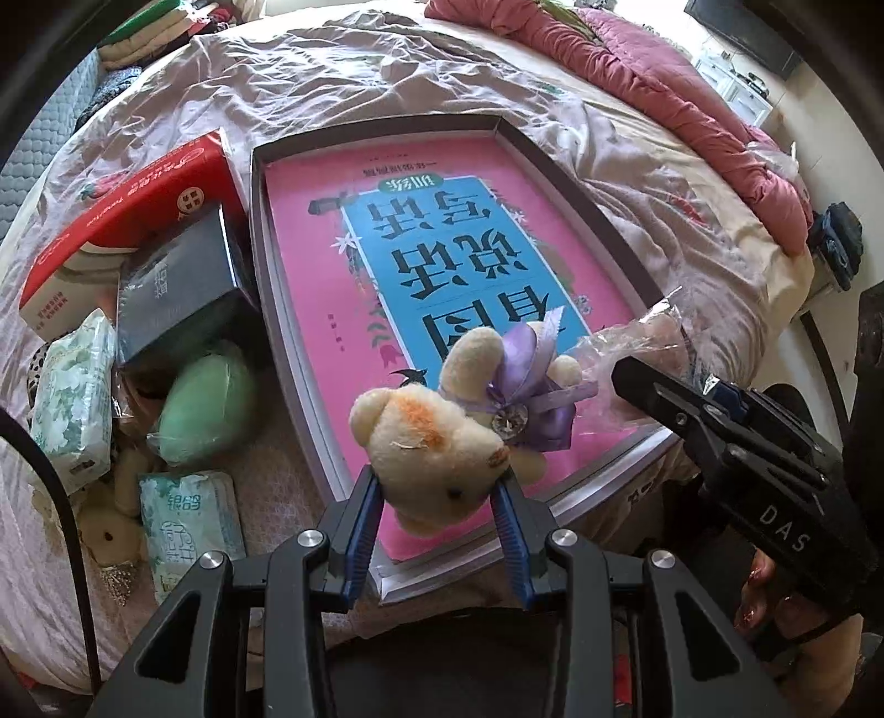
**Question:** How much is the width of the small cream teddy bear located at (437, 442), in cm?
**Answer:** I'd put it at 3.8cm.

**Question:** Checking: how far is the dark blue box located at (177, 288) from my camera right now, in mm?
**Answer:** 116mm, roughly.

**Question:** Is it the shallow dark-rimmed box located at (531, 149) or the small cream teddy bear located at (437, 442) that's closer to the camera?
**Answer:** It's the small cream teddy bear.

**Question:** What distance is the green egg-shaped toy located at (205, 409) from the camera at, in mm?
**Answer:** It's 120mm away.

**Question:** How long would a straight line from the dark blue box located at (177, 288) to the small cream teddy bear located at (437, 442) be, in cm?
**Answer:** It's about 13.4cm.

